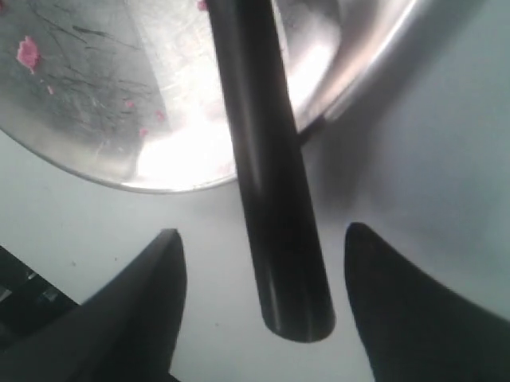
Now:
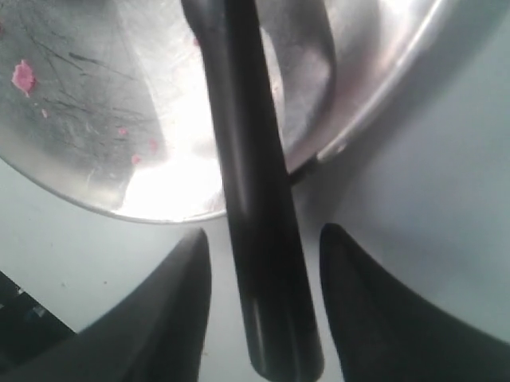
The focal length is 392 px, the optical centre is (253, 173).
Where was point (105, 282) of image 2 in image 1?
[116, 259]
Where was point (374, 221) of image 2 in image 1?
[380, 182]
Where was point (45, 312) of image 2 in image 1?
[57, 295]
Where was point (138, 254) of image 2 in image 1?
[148, 228]
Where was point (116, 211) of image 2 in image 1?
[127, 183]
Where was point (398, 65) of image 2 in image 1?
[403, 23]
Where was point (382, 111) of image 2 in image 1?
[388, 71]
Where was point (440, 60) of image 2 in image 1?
[444, 17]
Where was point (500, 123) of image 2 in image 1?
[503, 77]
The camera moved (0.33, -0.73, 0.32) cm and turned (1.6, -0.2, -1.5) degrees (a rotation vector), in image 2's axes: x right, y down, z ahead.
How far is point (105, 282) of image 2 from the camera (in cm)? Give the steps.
In image 1: (116, 259)
Lens distortion: small
With the camera's turn undone = (116, 259) rotated by (-1.6, 0.2, 1.5) degrees = (114, 267)
Parallax in y = 267 − 282 = -15 px
Pixels from centre = 267 − 173 = 94 px
Depth = (focal length × move down − pixels from centre × move ahead) ÷ parallax = (392 × (-0.73) − 94 × 0.32) ÷ (-15) = (-286.16 − 30.08) ÷ (-15) = -316.24 ÷ (-15) = 21.1 cm
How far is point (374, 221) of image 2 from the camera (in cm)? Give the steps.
In image 1: (380, 182)
Lens distortion: small
With the camera's turn undone = (380, 182) rotated by (-1.6, 0.2, 1.5) degrees = (381, 196)
Parallax in y = 196 − 221 = -25 px
Pixels from centre = 196 − 173 = 23 px
Depth = (focal length × move down − pixels from centre × move ahead) ÷ parallax = (392 × (-0.73) − 23 × 0.32) ÷ (-25) = (-286.16 − 7.36) ÷ (-25) = -293.52 ÷ (-25) = 11.7 cm
